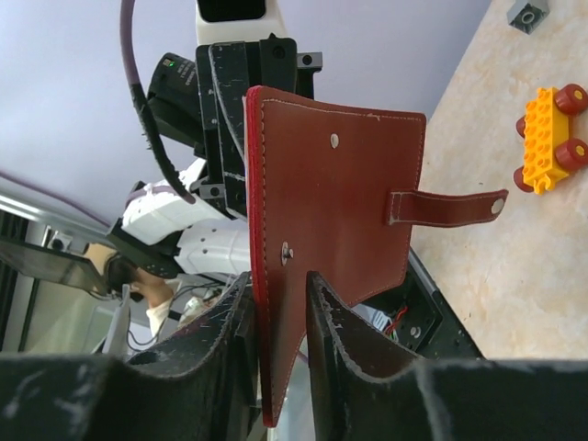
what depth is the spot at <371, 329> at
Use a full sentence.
In this image, the depth of the spot at <371, 329> is roughly 0.090 m.
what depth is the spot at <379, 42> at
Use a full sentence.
In this image, the depth of the spot at <379, 42> is roughly 0.715 m.
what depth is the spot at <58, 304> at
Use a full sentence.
In this image, the depth of the spot at <58, 304> is roughly 3.972 m.
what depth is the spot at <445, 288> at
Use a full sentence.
In this image, the depth of the spot at <445, 288> is roughly 0.478 m.
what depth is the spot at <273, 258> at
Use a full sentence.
In this image, the depth of the spot at <273, 258> is roughly 0.128 m.
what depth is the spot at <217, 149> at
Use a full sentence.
In this image, the depth of the spot at <217, 149> is roughly 0.258 m.
